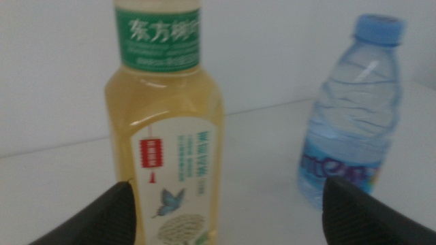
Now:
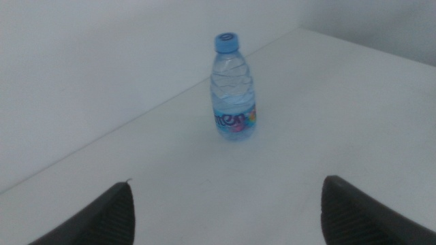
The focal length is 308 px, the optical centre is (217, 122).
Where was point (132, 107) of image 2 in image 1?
hidden
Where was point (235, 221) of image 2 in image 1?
out of view
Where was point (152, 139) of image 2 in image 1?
hidden
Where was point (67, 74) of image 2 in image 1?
[91, 17]
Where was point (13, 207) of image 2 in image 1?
out of view
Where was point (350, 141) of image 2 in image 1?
out of view
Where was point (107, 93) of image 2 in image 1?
hidden
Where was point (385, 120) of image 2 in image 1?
out of view
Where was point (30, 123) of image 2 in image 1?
[9, 73]
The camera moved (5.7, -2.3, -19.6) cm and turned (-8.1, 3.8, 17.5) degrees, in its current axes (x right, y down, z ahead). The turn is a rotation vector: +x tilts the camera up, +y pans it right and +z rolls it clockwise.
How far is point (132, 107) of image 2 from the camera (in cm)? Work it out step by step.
In image 1: hidden, so can't triangulate
Depth by eye ≈ 56.4 cm
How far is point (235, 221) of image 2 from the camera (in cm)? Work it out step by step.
In image 1: out of view, so can't triangulate
Depth by eye ≈ 38.9 cm
